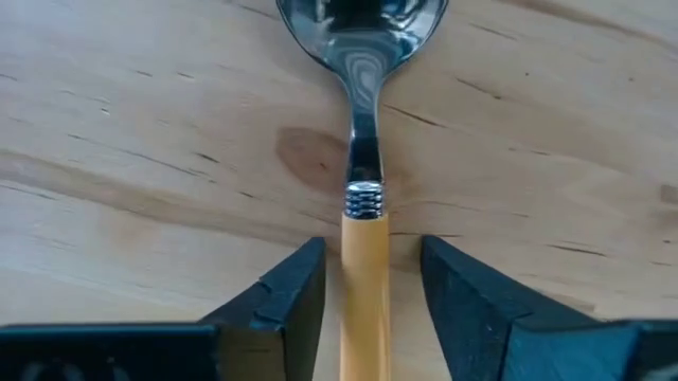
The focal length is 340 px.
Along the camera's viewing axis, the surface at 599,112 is 9 centimetres out.
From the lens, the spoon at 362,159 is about 9 centimetres away.
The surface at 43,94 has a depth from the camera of 9 centimetres.
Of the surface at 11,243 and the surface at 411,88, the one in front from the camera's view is the surface at 411,88.
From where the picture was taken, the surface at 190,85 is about 9 centimetres away.
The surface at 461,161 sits 10 centimetres from the camera.
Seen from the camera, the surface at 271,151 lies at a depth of 10 centimetres.
